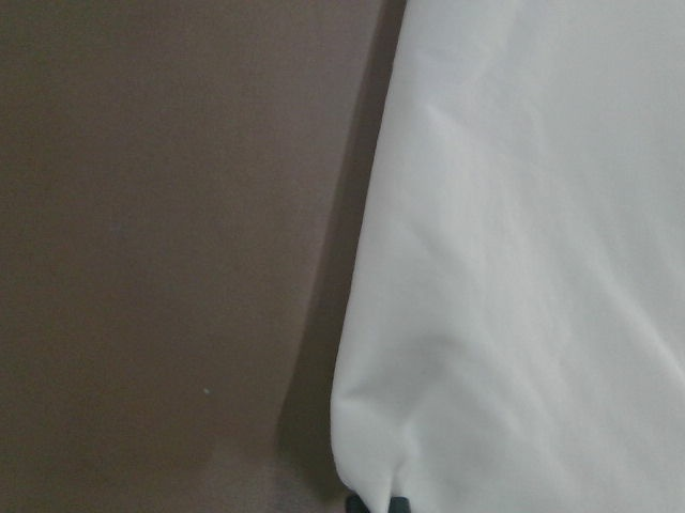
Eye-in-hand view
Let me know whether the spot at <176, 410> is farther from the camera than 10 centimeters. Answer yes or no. Yes.
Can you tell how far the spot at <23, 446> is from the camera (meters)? About 0.143 meters.
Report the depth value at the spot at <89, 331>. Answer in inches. About 5.9 inches.
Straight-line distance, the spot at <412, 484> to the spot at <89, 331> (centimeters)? About 11.6 centimeters.
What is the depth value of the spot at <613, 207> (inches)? About 8.4 inches.
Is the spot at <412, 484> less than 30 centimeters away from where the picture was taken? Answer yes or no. Yes.
